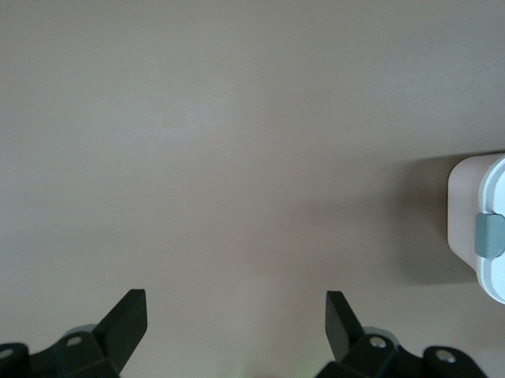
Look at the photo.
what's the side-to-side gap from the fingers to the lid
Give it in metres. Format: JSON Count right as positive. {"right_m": 0.340}
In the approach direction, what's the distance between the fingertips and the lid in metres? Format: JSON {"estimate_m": 0.263}
